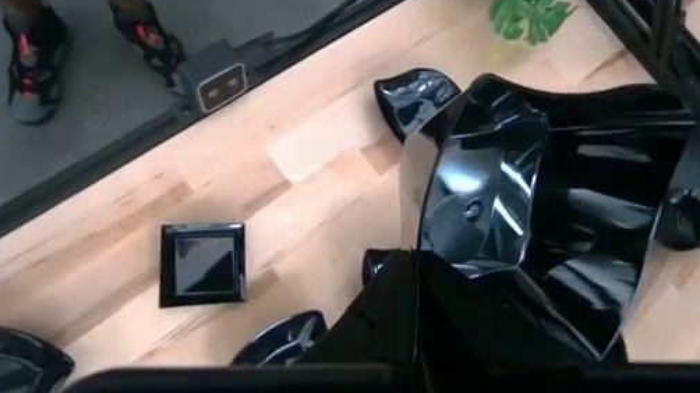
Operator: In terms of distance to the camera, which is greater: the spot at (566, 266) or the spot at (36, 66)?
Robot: The spot at (36, 66)
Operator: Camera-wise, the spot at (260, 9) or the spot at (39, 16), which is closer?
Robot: The spot at (39, 16)
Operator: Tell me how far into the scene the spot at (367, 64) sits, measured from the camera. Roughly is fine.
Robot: Roughly 44 cm
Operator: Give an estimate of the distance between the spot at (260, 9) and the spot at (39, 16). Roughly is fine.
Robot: Roughly 58 cm
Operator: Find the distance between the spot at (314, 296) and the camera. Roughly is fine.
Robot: Roughly 38 cm
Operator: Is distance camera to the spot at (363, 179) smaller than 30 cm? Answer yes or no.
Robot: No
